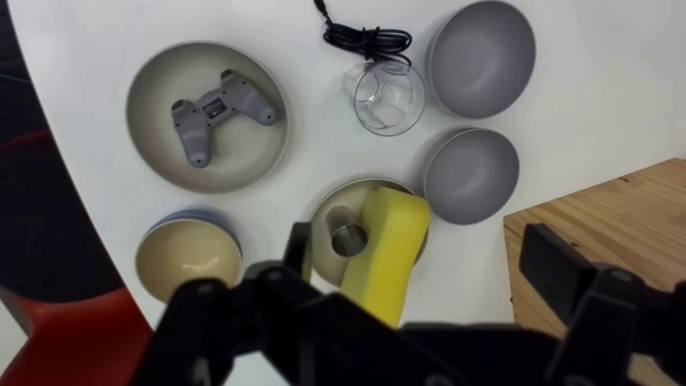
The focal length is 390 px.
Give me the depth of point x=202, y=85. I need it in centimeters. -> 57.1 centimeters
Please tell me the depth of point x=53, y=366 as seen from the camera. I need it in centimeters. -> 90.8 centimeters
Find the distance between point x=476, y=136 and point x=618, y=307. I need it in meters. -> 0.614 meters
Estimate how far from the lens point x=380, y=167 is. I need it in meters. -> 0.683 meters
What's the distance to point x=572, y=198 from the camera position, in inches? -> 30.2 inches
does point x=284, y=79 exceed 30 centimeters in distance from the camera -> Yes
